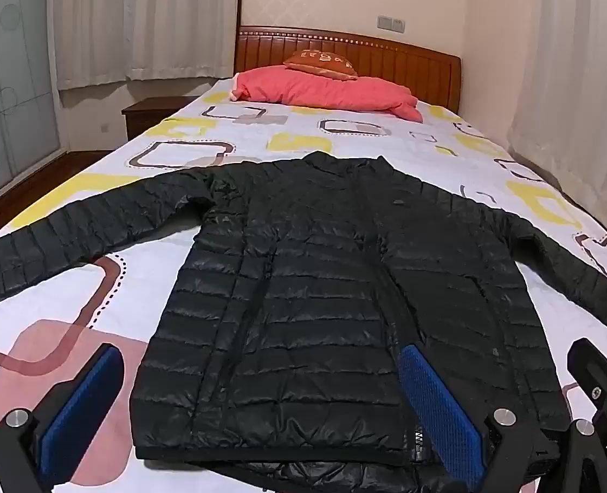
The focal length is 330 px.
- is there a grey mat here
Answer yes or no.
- No.
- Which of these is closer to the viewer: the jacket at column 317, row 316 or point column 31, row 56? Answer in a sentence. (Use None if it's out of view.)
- The jacket at column 317, row 316 is the nearer one.
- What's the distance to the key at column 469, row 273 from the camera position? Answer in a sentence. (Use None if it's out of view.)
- None
